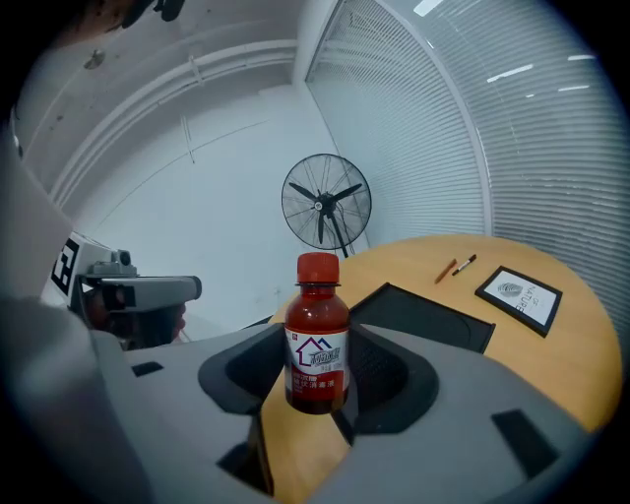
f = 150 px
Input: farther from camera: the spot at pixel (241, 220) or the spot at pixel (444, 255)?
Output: spot at pixel (241, 220)
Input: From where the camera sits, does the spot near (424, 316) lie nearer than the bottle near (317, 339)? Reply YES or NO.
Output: NO.
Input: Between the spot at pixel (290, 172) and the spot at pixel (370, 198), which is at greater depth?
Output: spot at pixel (290, 172)
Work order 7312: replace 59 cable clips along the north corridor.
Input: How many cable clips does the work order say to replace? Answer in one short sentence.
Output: The work order says to replace 59 cable clips.
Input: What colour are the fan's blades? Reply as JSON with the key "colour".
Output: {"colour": "black"}
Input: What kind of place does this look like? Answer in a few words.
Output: An indoor room with window blinds
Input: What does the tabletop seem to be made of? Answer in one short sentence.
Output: The tabletop seems to be made of wood or a wood-look laminate.
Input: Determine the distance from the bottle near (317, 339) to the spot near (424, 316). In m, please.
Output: 0.250
